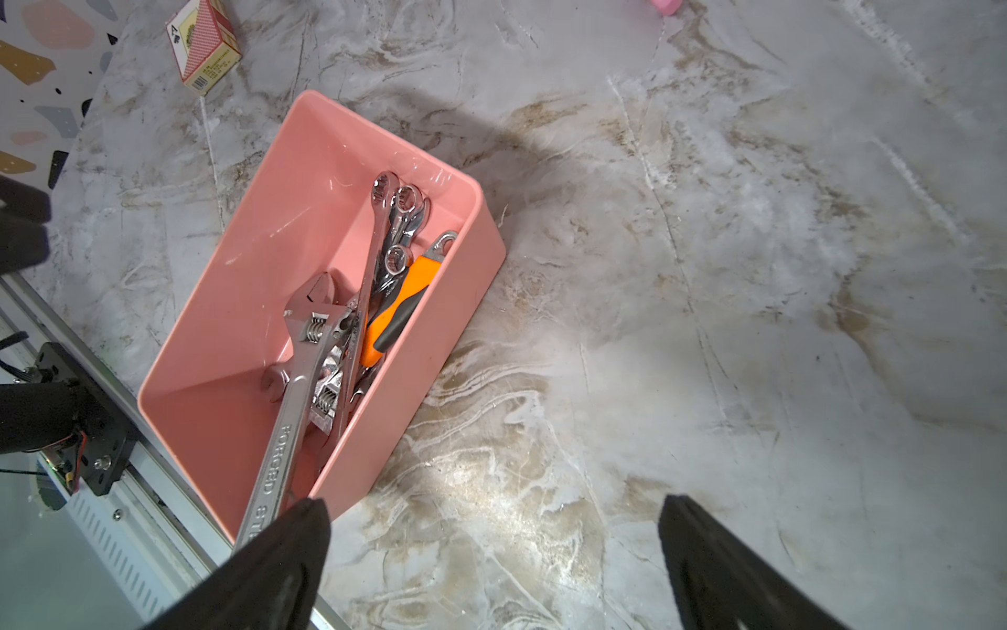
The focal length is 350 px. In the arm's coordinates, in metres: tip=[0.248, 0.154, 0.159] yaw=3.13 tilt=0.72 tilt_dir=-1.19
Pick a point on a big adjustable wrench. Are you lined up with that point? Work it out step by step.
Big adjustable wrench: at (288, 405)
Where the gripper would land if it went straight down: (569, 439)
Offset right in the image ~ -0.179 m
Offset up in the image ~ 0.019 m
Image right, in the arm's axes = (cos(yaw), sin(yaw)) = (cos(3.13), sin(3.13)) = (-1.000, 0.012)
Image up, in the arm's axes = (-sin(yaw), cos(yaw)) = (-0.012, -1.000)
Move = offset right * image right + offset up * image up = -0.179 * (-1.000, 0.012) + 0.019 * (-0.012, -1.000) = (0.179, -0.021) m
Target = tip + move = (0.248, 0.154) + (0.179, -0.021) = (0.427, 0.133) m
Length of the move = sqrt(0.179**2 + (-0.021)**2) = 0.180 m
Lined up (within 0.02 m)? 0.180 >= 0.02, so no
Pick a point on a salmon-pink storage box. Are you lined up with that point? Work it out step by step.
Salmon-pink storage box: at (260, 261)
Where the gripper would land if it went straight down: (569, 439)
Offset right in the image ~ -0.212 m
Offset up in the image ~ 0.115 m
Image right, in the arm's axes = (cos(yaw), sin(yaw)) = (cos(3.13), sin(3.13)) = (-1.000, 0.012)
Image up, in the arm's axes = (-sin(yaw), cos(yaw)) = (-0.012, -1.000)
Move = offset right * image right + offset up * image up = -0.212 * (-1.000, 0.012) + 0.115 * (-0.012, -1.000) = (0.211, -0.118) m
Target = tip + move = (0.248, 0.154) + (0.211, -0.118) = (0.459, 0.036) m
Length of the move = sqrt(0.211**2 + (-0.118)**2) = 0.242 m
Lined up (within 0.02 m)? 0.242 >= 0.02, so no
